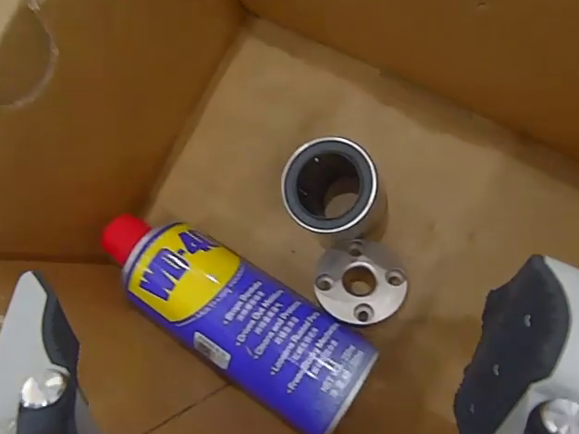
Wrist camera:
To guide a person at the camera from the flange disc located at x=362, y=286 to the spray can located at x=249, y=325, do I say go left or right? Left.
Suppose the spray can located at x=249, y=325 and the flange disc located at x=362, y=286 swapped spots. In the image, which side of the flange disc located at x=362, y=286 would the spray can located at x=249, y=325 then be on: left or right? Right.
After rotating the image 180 degrees, would the flange disc located at x=362, y=286 be shown higher than the metal sleeve located at x=337, y=198? Yes.
